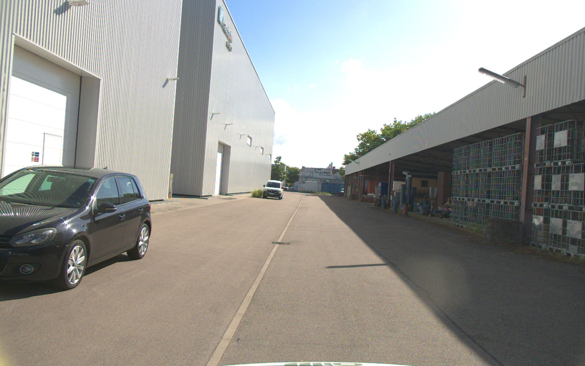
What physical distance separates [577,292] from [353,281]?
3575mm

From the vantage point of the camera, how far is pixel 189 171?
3501 centimetres

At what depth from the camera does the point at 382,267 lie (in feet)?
30.9

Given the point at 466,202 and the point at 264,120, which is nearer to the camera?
the point at 466,202

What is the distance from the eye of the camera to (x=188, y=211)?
819 inches

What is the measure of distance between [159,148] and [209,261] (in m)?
16.0

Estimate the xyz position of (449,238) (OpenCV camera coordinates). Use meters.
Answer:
(5.13, 1.88, 16.63)

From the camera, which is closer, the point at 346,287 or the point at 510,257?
the point at 346,287

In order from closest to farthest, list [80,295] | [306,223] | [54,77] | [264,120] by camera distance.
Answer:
1. [80,295]
2. [54,77]
3. [306,223]
4. [264,120]

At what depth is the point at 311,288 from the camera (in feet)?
24.9

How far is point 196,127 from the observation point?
35015mm

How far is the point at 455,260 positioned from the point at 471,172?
1092 centimetres

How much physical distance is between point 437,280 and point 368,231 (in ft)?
30.6

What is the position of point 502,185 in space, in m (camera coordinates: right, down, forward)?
(7.77, 0.21, 18.61)

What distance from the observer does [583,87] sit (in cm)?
1252

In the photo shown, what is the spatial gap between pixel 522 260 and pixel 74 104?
47.7 feet

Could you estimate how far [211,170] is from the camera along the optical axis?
37537 millimetres

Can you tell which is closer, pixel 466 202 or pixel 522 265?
pixel 522 265

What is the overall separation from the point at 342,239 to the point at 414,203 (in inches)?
922

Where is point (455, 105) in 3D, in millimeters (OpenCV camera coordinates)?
(7600, -3402, 23574)

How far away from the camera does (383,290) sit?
736 cm

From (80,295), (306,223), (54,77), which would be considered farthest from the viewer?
(306,223)

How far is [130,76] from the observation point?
19754mm
